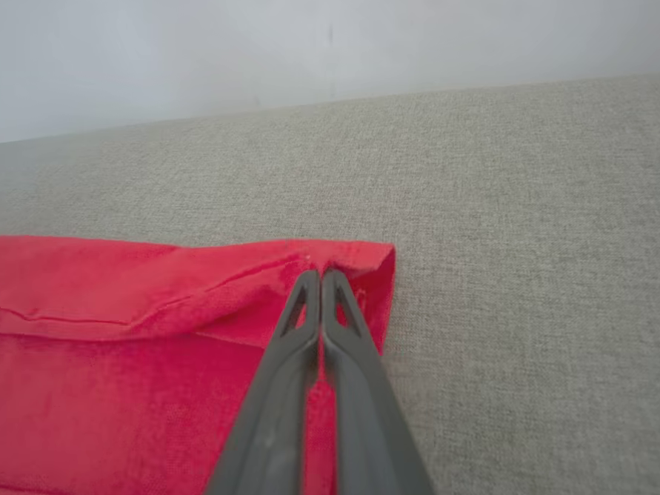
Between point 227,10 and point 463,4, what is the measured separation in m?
0.234

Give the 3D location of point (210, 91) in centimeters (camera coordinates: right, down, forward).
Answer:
(-15.1, -19.7, 45.2)

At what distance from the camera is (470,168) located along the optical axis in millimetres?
183

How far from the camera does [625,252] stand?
0.445ft

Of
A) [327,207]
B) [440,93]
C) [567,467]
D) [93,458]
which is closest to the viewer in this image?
[567,467]

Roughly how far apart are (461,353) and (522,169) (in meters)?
0.102

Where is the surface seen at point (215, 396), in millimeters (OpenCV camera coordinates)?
(-43, 55, 135)

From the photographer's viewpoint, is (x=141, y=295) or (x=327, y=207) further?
(x=327, y=207)

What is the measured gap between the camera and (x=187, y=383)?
0.462 ft

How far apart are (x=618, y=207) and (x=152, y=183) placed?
10.28 inches

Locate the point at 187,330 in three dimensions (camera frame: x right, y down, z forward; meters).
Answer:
(-0.059, 0.034, 0.150)

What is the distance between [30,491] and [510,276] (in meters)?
0.195

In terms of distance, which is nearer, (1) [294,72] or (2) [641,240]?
(2) [641,240]

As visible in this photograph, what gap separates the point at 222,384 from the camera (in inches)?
5.42

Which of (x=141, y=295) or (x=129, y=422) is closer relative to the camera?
(x=129, y=422)

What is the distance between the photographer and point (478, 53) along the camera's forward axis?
34.6 cm

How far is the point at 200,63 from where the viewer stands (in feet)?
1.389

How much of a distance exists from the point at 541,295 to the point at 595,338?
0.84 inches

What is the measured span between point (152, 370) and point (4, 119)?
703 millimetres

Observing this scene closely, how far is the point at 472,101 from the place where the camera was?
23.2 centimetres

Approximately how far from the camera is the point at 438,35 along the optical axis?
341mm

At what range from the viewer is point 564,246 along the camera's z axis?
0.469 feet

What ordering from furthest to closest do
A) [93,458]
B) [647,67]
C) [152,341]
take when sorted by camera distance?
[647,67] → [152,341] → [93,458]
